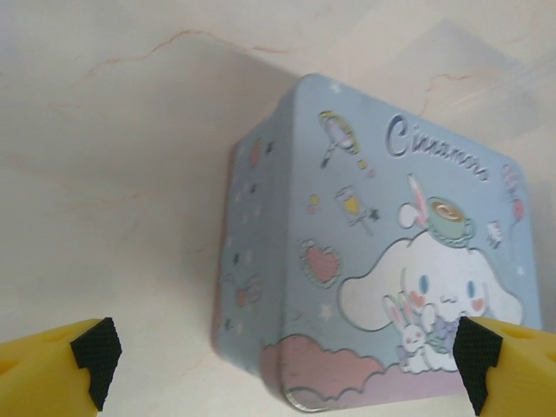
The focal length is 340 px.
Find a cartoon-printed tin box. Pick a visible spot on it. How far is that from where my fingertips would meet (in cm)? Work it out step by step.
Where the fingertips would meet: at (284, 333), depth ≈ 9.3 cm
Cartoon-printed tin box: at (377, 228), depth ≈ 14.3 cm
Forward = object depth - fingertip depth = 14.3 - 9.3 = 5.0 cm
Right of the fingertips ≈ 4.0 cm
Down from the fingertips ≈ -2.6 cm
Straight-line distance = √(forward² + right² + down²) = √(5.0² + 4.0² + (-2.6)²) = 6.9 cm
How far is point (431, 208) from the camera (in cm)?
16.3
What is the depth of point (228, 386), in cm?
17.4
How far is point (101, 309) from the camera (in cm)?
15.3
